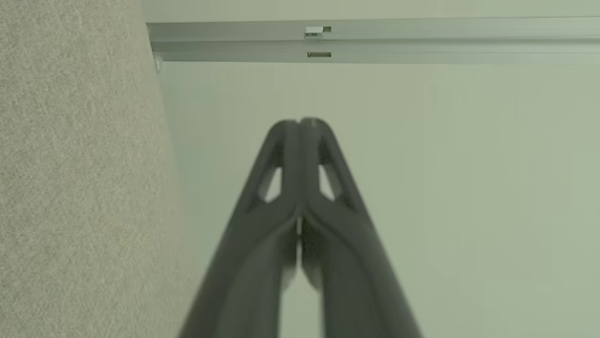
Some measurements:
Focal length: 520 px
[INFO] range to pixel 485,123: 0.752 m
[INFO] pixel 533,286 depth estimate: 0.928 m
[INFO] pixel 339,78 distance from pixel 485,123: 0.223 m
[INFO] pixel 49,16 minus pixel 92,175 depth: -0.050 m
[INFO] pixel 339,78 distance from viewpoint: 0.725 m
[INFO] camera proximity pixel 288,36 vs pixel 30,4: pixel 30,4
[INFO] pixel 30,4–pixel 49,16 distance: 0.016 m
